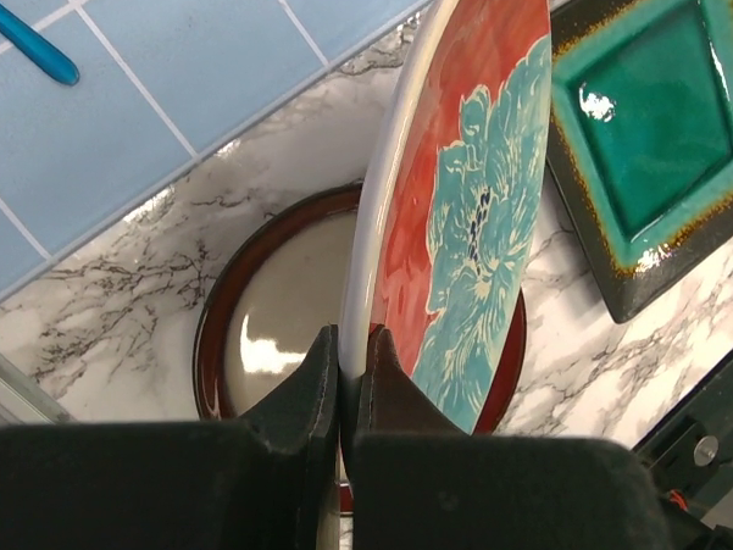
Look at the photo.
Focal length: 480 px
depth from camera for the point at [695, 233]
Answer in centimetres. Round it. 34
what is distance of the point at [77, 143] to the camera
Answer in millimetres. 224
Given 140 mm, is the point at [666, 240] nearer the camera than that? nope
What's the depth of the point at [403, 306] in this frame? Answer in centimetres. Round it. 16
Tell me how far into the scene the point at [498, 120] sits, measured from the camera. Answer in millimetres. 193
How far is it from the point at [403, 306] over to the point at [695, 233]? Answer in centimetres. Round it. 29
